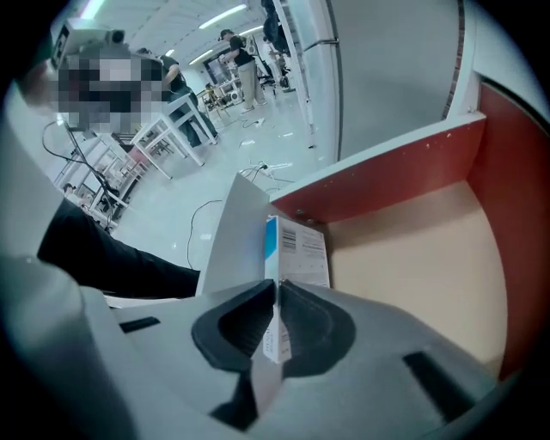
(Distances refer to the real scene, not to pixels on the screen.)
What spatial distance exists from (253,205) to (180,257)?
998mm

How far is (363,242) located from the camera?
0.15 metres

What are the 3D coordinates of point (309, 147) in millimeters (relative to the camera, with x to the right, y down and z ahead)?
(308, -559, 1009)

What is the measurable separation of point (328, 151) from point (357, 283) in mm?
539

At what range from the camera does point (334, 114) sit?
363 millimetres

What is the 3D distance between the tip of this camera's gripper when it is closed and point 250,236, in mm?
40

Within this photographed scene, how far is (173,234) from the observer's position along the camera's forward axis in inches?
37.87

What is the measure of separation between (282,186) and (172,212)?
1144mm

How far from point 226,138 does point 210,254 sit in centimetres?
204.2

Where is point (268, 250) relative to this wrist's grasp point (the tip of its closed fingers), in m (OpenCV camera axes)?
(0.002, -0.017, 0.014)

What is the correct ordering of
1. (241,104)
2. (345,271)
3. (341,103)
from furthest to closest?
1. (241,104)
2. (341,103)
3. (345,271)

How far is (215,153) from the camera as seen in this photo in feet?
4.98

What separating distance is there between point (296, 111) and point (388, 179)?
204.6 cm

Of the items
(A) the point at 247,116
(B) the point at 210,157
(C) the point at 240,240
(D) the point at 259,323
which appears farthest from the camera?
(A) the point at 247,116

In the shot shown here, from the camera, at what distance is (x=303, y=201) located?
0.492 feet

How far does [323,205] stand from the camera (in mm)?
153

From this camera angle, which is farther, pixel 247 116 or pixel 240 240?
pixel 247 116

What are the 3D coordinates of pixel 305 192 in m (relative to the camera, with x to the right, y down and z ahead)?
(0.034, -0.023, 0.136)

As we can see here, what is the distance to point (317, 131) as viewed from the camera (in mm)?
705

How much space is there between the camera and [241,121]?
1943 millimetres

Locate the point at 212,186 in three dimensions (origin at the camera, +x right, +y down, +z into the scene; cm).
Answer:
(-56.2, -24.3, 112.0)

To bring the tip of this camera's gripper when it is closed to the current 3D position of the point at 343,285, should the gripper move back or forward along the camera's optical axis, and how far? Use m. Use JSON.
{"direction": "forward", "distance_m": 0.034}

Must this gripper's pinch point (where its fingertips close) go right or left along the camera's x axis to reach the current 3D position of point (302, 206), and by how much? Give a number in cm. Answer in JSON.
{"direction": "right", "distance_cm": 4.4}

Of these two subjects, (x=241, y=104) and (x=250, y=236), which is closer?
(x=250, y=236)

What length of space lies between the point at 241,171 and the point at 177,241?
31.85 inches

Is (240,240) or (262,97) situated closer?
(240,240)

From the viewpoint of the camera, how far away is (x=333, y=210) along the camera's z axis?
159mm
